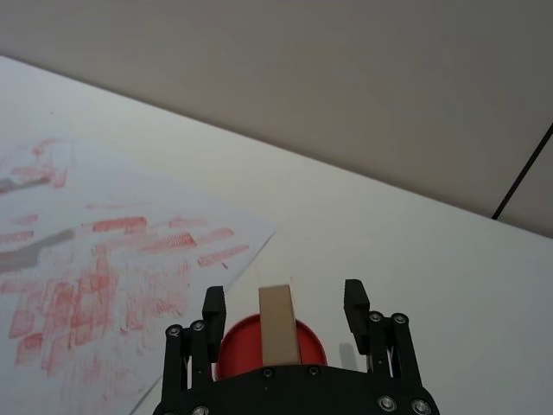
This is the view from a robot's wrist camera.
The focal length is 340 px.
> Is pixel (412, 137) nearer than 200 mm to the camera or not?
No
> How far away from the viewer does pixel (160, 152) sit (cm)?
35.8 cm
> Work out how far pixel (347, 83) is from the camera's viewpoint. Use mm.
347 mm
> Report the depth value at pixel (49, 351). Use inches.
7.5 in
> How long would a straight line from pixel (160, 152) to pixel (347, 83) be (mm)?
208 mm
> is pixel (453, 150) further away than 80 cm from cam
No
